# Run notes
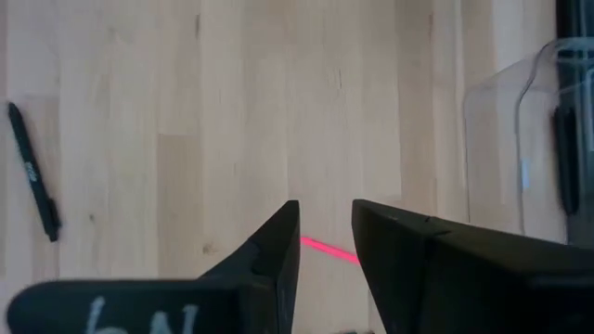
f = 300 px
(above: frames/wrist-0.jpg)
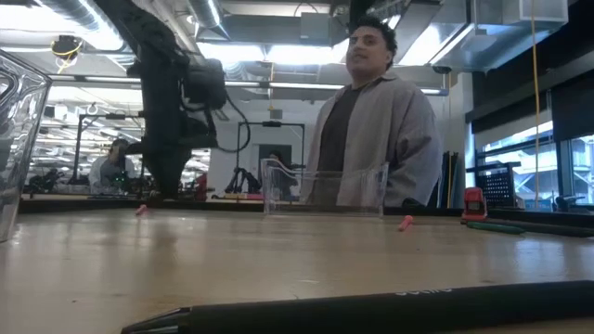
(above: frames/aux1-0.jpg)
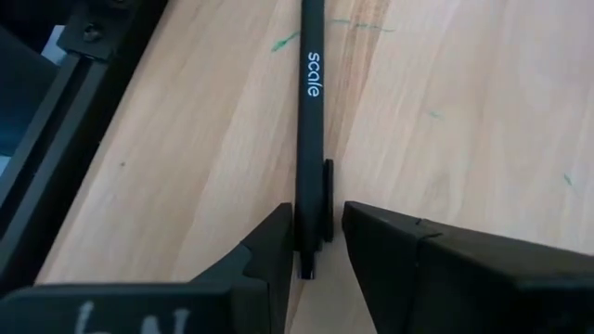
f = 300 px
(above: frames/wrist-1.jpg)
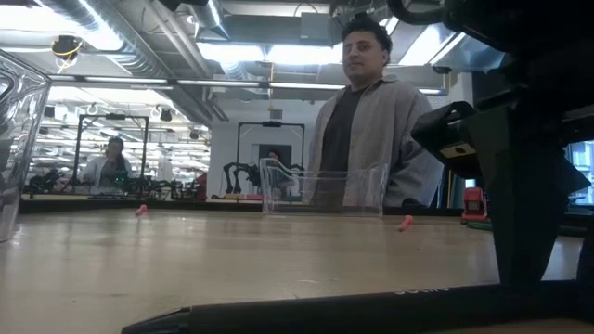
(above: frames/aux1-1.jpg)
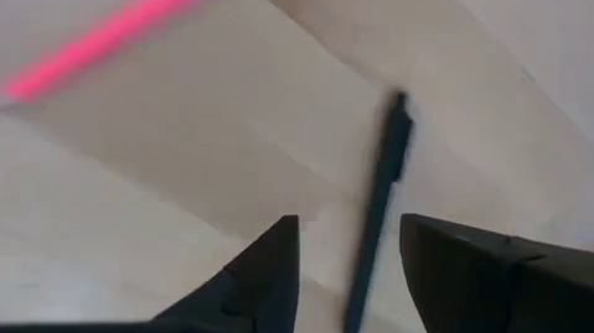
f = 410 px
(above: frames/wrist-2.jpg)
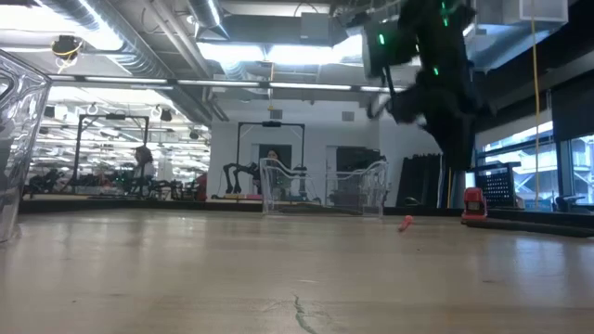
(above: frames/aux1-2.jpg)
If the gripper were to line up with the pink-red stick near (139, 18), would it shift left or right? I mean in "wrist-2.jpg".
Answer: Left
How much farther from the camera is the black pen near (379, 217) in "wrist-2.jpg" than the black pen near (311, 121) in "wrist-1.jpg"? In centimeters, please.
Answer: 9.3cm
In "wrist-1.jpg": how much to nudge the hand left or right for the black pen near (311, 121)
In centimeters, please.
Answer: Left: 0.5cm
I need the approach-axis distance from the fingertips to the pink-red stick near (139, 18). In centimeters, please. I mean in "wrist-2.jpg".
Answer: About 6.6cm
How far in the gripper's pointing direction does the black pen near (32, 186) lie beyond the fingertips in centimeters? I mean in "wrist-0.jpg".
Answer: About 17.6cm
